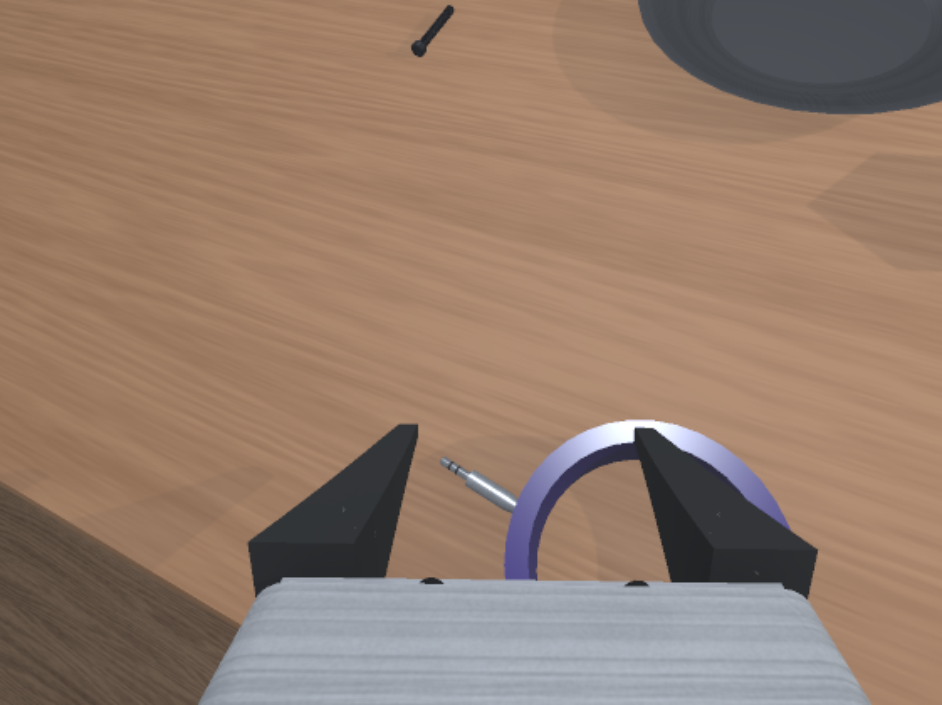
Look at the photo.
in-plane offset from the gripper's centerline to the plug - left by 0.016 meters, down by 0.047 meters
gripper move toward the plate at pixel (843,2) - right by 0.184 meters, up by 0.150 meters, forward by 0.217 meters
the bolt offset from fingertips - left by 0.056 meters, up by 0.139 meters, forward by 0.255 meters
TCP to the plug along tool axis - 0.041 meters
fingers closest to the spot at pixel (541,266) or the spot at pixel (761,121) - the spot at pixel (541,266)
